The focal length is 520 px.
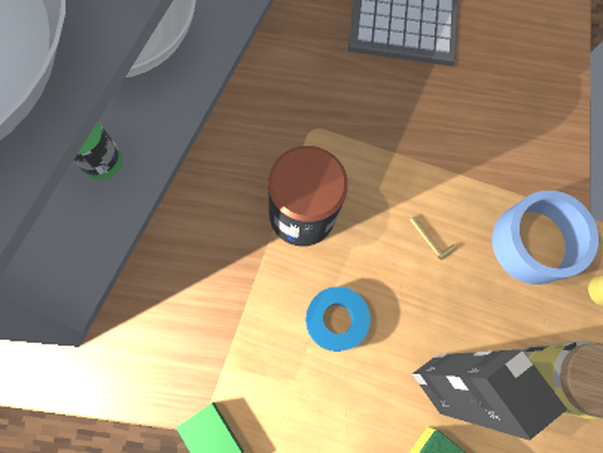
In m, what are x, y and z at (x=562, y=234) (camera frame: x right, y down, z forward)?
(0.299, 0.009, 0.591)

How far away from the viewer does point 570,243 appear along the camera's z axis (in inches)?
22.66

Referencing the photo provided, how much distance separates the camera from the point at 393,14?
2.085 ft

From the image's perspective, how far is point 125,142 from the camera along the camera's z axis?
22.73 inches

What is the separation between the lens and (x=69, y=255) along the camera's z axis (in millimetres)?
542

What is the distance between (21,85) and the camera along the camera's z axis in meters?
0.363

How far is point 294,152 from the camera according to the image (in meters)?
0.481

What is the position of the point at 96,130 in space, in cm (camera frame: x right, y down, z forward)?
(-19.3, -9.0, 49.0)

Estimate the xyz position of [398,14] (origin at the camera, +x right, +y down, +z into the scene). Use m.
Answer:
(0.118, -0.259, 0.636)

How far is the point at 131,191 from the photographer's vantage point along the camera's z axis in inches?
22.17

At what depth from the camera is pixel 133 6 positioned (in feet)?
1.273

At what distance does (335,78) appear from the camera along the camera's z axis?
24.72 inches
